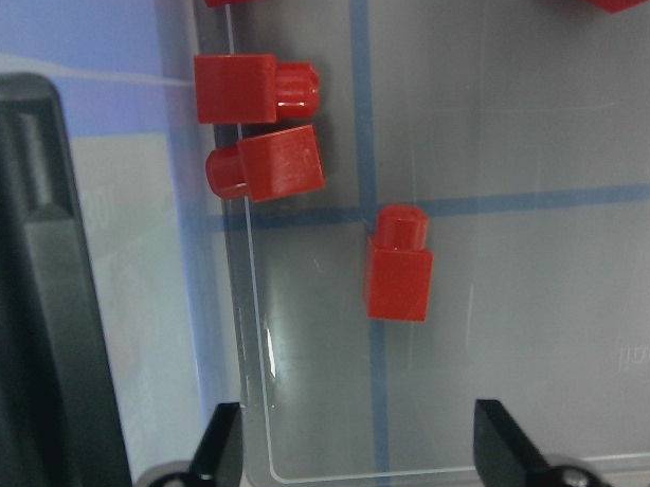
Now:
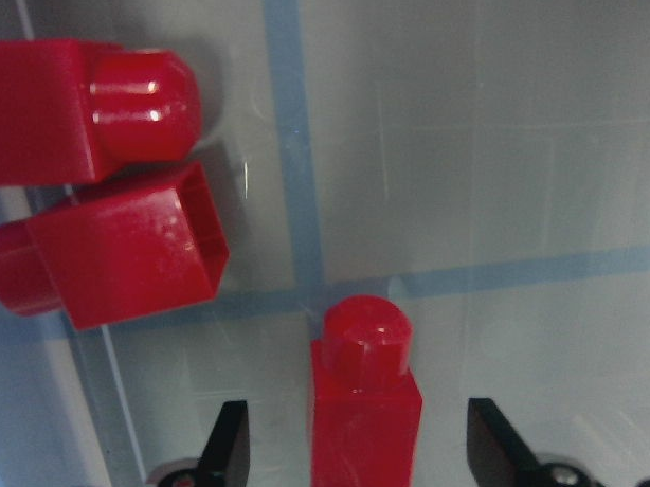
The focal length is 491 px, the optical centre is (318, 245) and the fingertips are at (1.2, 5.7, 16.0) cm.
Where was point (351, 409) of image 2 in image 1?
[393, 258]
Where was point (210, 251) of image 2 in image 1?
[322, 164]
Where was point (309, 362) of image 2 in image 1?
[365, 249]
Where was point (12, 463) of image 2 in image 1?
[195, 296]
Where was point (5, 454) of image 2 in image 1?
[197, 289]
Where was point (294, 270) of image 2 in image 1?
[359, 194]
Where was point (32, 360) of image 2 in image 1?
[204, 243]
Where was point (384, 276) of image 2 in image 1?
[412, 201]
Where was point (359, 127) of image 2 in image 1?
[400, 108]
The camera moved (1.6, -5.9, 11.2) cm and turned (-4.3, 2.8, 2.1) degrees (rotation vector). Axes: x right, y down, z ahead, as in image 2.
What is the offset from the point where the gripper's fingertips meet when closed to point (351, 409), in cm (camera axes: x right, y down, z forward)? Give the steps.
Match in image 1: (393, 258)
Lens distortion: small
Without the rotation = (393, 258) rotated by (4.3, -2.8, -2.1) degrees = (368, 219)
Parallax in y = 219 - 409 = -190 px
Pixels from centre = 219 - 245 = -26 px
Depth = (focal length * move down - pixels from centre * move ahead) / parallax = (491 * (-5.9) - (-26) * 11.2) / (-190) = (-2896.9 - (-291.2)) / (-190) = -2605.7 / (-190) = 13.7 cm
Right of the camera = (x - centre x) * depth / focal length = (351 - 318) * 13.7 / 491 = 0.9 cm
Down from the camera = (y - centre y) * depth / focal length = (409 - 245) * 13.7 / 491 = 4.6 cm
Offset = (right, down, depth) - fingertips = (0.9, 4.6, 13.7) - (1.2, 5.7, 16.0) = (-0.3, -1.1, -2.3) cm
Would closing now pinch that exact spot? maybe
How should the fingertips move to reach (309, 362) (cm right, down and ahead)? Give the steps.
Match in image 1: (365, 249)
Lens distortion: small
Without the rotation = (365, 249) rotated by (4.3, -2.8, -2.1) degrees = (340, 211)
Parallax in y = 211 - 362 = -151 px
Pixels from centre = 211 - 245 = -34 px
Depth = (focal length * move down - pixels from centre * move ahead) / parallax = (491 * (-5.9) - (-34) * 11.2) / (-151) = (-2896.9 - (-380.8)) / (-151) = -2516.1 / (-151) = 16.7 cm
Right of the camera = (x - centre x) * depth / focal length = (309 - 318) * 16.7 / 491 = -0.3 cm
Down from the camera = (y - centre y) * depth / focal length = (362 - 245) * 16.7 / 491 = 4.0 cm
Offset = (right, down, depth) - fingertips = (-0.3, 4.0, 16.7) - (1.2, 5.7, 16.0) = (-1.5, -1.7, 0.7) cm
Would closing now pinch that exact spot? maybe
